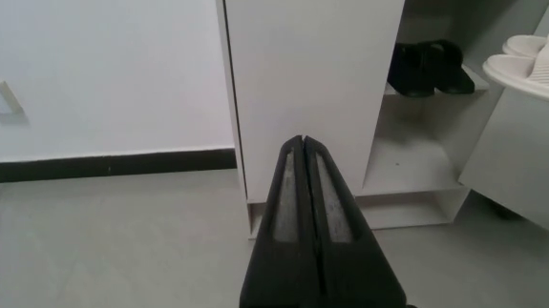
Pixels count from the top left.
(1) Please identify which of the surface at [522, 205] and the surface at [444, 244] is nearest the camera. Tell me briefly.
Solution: The closer one is the surface at [522, 205].
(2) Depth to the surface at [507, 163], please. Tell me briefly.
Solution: Roughly 54.0 cm.
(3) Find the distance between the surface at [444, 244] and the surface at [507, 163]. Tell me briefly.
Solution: 23.1 cm or so.
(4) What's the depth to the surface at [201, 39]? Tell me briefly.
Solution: I'd estimate 64.4 cm.
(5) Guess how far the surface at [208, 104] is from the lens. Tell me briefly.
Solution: It's about 74.1 cm away.
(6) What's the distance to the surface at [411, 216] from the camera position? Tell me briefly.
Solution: The surface at [411, 216] sits about 71.2 cm away.
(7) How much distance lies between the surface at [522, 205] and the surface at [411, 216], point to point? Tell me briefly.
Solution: approx 21.2 cm
